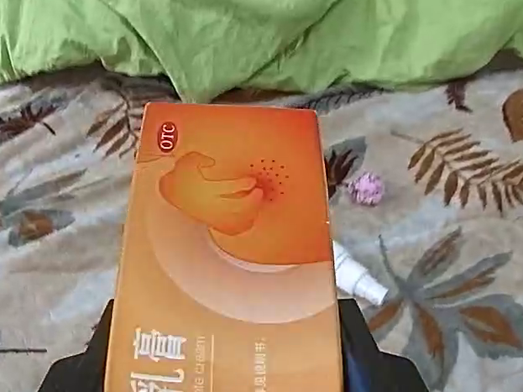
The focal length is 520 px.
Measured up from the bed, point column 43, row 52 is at 3.4 inches.
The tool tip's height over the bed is 6.4 inches.
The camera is 10.4 inches above the bed.
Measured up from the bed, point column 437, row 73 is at 0.7 inches.
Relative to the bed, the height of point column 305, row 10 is 3.9 inches.
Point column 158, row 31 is 3.8 inches above the bed.
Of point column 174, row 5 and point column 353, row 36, point column 174, row 5 is higher.
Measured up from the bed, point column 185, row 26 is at 3.9 inches.
